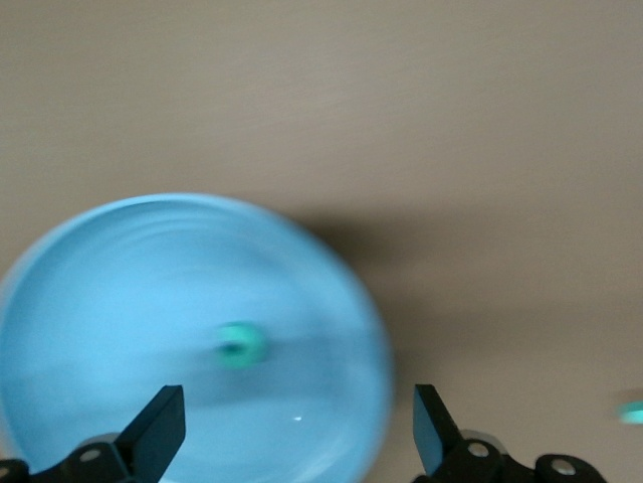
The blue plate @ (202,292): offset from the fingertips, in the hand frame?
Answer:
Left by 5.4 centimeters, up by 3.4 centimeters, forward by 4.3 centimeters
